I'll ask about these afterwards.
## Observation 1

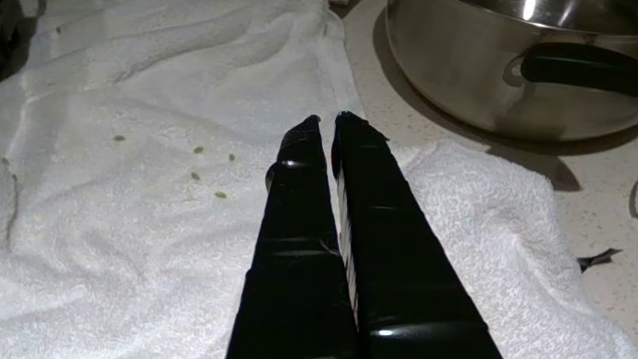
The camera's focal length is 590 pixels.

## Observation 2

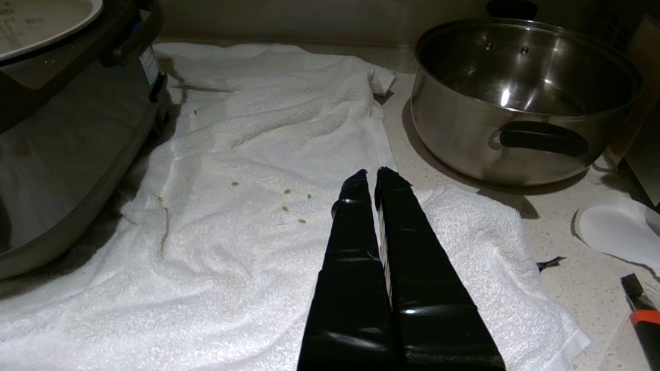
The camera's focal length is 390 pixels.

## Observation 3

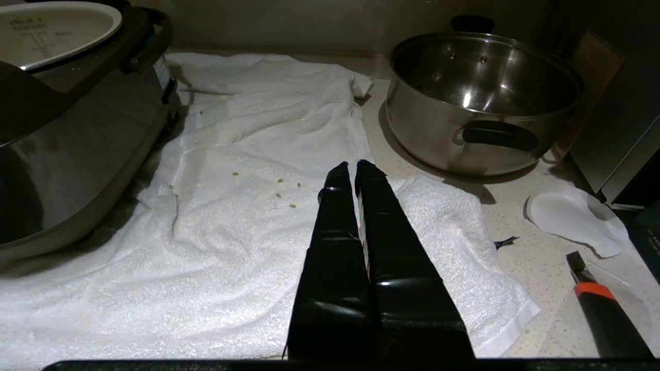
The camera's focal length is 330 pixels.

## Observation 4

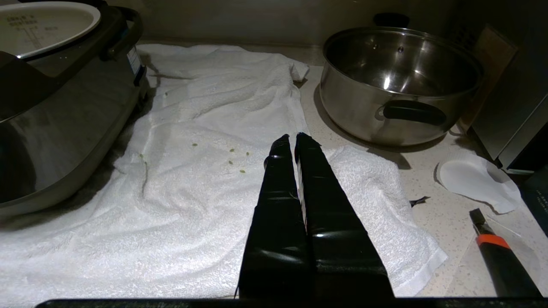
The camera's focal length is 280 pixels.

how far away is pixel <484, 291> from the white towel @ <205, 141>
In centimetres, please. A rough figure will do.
Best guess: 41 cm.
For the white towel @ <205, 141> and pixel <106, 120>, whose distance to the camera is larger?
The farther one is the white towel @ <205, 141>.
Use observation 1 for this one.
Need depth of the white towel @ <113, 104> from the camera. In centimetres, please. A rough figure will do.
Somewhere near 46 cm.
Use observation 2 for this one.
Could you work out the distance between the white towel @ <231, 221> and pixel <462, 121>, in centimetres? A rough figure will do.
Roughly 26 cm in a straight line.
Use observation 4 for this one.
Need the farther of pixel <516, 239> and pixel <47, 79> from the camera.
Pixel <516, 239> is deeper.
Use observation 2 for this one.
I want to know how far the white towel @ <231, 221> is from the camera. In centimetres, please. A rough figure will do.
It's about 40 cm away.
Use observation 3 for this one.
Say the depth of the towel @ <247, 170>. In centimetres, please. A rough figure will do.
Around 45 cm.
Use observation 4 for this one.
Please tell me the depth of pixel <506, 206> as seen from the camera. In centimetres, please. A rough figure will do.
38 cm.
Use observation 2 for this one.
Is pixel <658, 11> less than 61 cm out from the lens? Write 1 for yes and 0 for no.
1
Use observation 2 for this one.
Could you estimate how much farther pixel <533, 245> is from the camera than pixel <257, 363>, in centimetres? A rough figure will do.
9 cm.
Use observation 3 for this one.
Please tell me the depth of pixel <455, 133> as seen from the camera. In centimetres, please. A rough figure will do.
The depth is 39 cm.
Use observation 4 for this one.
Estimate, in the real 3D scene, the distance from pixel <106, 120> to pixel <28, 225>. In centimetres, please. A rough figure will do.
Around 16 cm.
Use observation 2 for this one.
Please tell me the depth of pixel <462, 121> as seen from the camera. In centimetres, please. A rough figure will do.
I'd say 40 cm.
